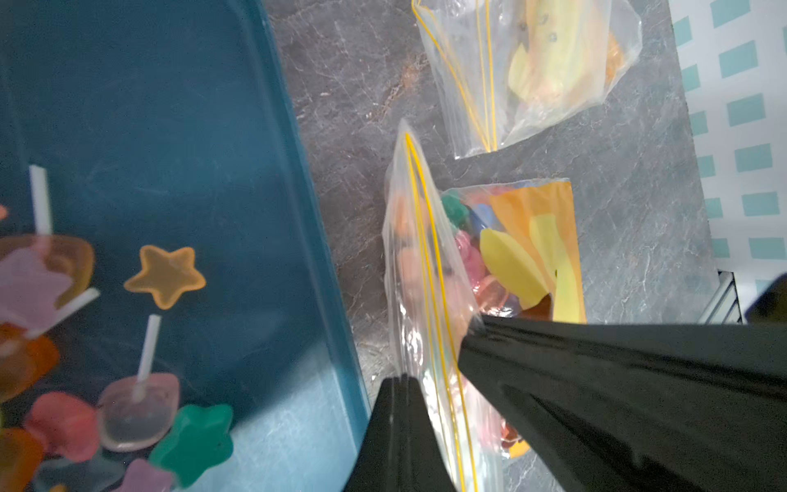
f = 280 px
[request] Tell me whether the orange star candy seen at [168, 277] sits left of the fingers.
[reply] Yep
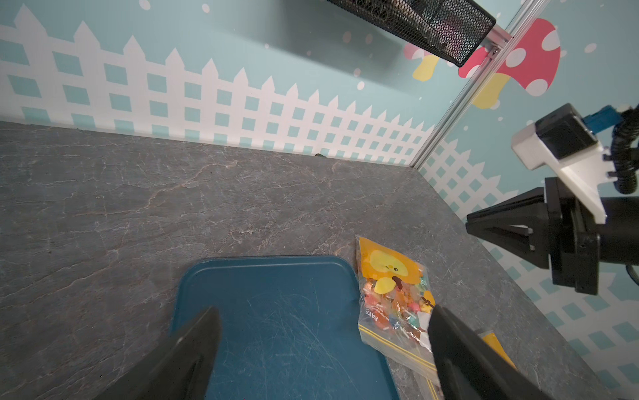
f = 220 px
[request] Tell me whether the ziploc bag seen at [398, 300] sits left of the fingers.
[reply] Nope
